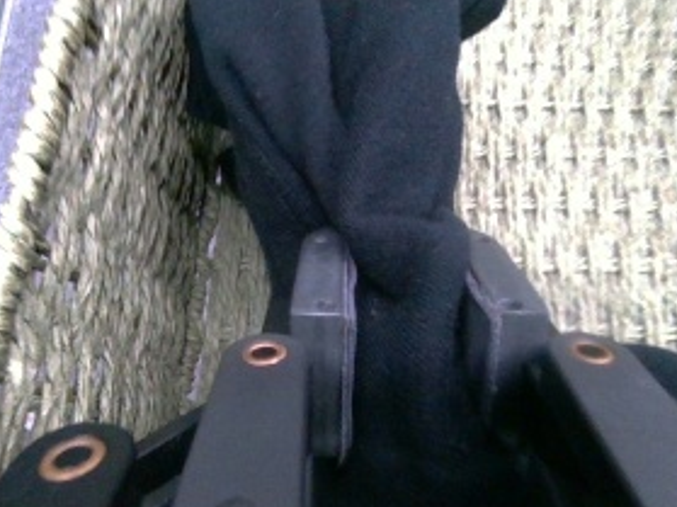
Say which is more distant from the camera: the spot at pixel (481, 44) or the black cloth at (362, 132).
Probably the spot at pixel (481, 44).
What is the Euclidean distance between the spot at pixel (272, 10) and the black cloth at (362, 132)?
Roughly 3.6 cm in a straight line.
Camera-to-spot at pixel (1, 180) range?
85.5 cm.
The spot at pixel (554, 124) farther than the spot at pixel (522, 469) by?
My estimate is 14.5 cm.
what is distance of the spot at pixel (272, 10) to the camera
Estimated at 11.1 cm.
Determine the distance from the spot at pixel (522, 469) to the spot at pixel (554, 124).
My estimate is 18.2 cm.
